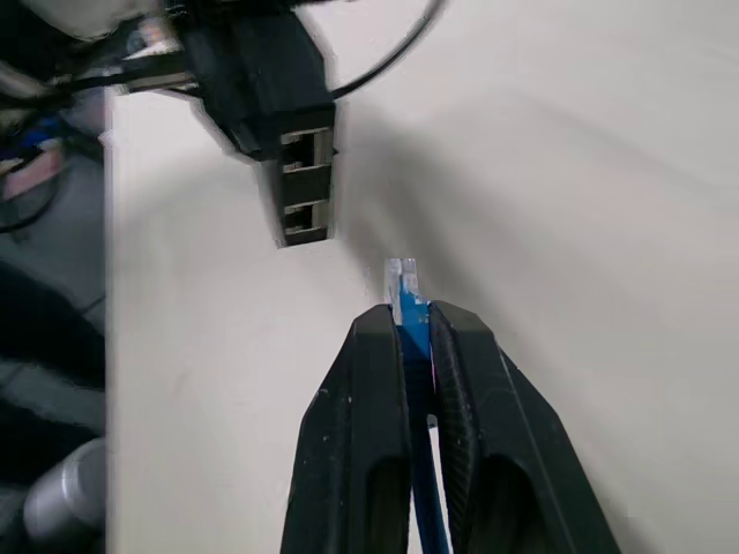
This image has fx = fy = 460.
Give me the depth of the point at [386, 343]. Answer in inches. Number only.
3.0

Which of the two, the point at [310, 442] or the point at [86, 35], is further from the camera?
point at [86, 35]

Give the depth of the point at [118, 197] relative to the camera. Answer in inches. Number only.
14.0

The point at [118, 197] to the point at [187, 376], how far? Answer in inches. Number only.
7.8

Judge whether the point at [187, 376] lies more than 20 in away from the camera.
no

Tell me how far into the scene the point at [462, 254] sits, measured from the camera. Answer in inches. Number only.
9.1

